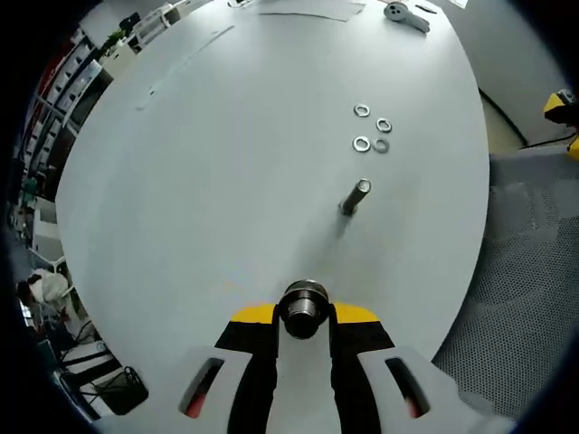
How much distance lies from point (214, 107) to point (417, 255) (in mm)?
312

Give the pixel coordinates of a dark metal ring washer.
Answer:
(302, 298)

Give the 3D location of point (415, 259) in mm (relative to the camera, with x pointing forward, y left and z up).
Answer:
(168, -120, -43)

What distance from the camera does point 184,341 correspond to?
0.547 feet

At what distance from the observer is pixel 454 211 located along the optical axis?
17.2 centimetres

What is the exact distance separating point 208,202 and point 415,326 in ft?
0.876

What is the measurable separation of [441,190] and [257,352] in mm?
233

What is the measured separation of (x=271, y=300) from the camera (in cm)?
17.1

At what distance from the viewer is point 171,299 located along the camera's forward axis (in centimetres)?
17.6

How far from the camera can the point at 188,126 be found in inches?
8.37

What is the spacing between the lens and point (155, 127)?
221 millimetres

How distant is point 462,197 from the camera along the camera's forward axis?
173 millimetres

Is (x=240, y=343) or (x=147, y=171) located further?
(x=147, y=171)

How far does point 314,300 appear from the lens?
11.6 cm

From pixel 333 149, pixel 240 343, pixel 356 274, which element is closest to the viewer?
pixel 240 343

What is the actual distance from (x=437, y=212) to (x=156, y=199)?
34.4cm

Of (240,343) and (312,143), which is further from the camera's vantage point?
(312,143)

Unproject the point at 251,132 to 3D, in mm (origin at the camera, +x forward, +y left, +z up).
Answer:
(202, 55, 100)
